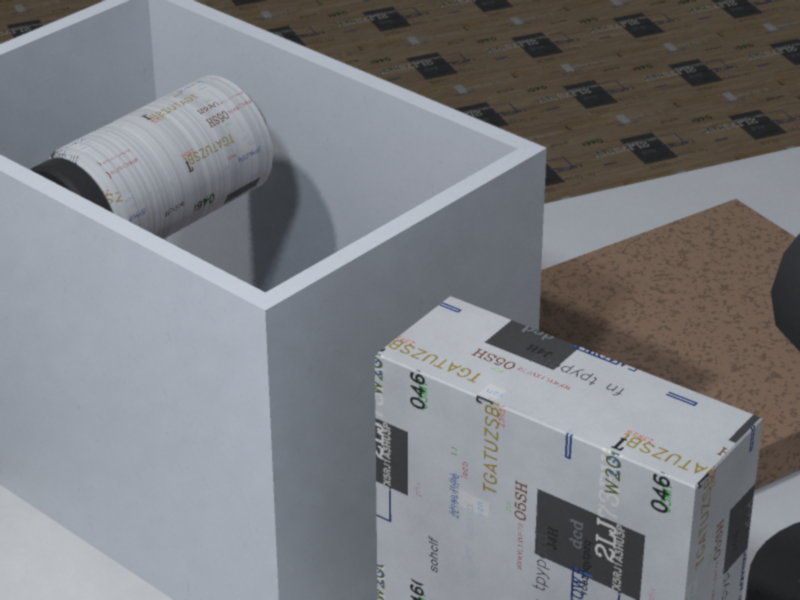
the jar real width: 6.6 cm
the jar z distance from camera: 105.3 cm
